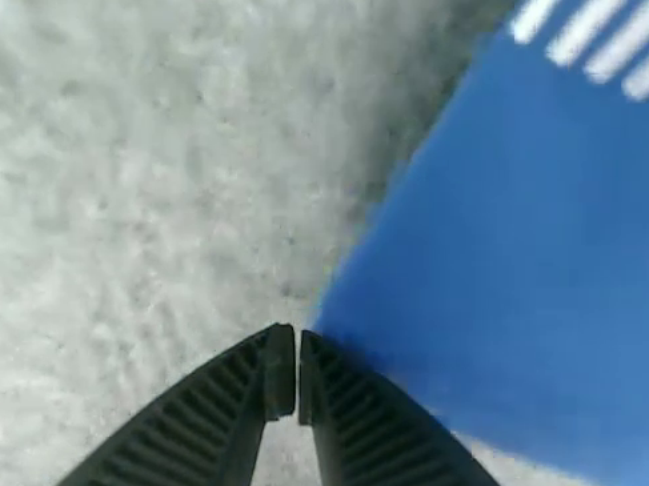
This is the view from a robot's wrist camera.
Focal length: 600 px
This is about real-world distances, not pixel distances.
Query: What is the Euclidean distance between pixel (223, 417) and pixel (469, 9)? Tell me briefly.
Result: Estimated: 8.0 cm.
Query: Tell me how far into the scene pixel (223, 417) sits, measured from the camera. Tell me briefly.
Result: Estimated at 10.2 cm.
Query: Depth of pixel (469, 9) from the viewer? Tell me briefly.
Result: 10.0 cm from the camera.
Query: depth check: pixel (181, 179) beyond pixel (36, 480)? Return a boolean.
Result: false
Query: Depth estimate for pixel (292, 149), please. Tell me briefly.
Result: Close to 12.3 cm.
